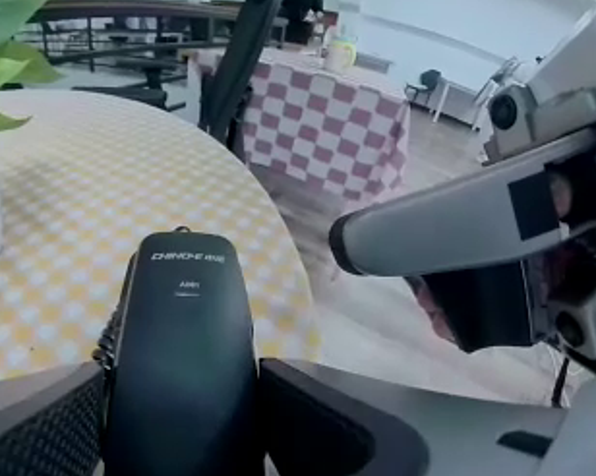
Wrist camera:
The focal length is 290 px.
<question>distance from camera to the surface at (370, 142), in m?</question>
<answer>Approx. 1.203 m</answer>
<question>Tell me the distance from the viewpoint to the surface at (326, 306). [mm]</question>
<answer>Approx. 1298 mm</answer>
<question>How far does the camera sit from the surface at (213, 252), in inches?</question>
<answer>Approx. 4.9 in</answer>
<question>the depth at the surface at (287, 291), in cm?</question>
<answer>Approx. 20.7 cm</answer>
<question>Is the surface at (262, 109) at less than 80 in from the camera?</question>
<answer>Yes</answer>
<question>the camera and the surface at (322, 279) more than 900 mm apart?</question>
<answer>Yes</answer>
